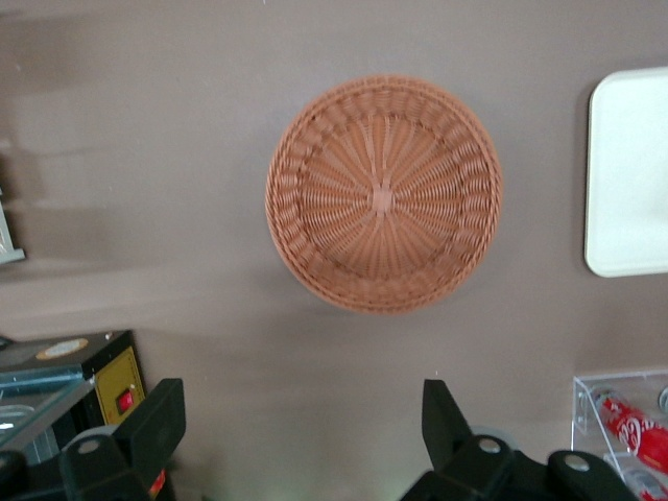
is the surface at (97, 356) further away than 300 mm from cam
yes

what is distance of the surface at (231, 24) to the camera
513 mm

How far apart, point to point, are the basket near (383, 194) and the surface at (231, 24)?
292 mm

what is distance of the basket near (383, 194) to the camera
544 mm

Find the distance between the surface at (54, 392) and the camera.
452 mm

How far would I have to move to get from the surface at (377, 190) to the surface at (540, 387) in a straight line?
384 mm

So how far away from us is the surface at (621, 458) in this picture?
600 mm

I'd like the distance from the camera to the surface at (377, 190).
543 mm

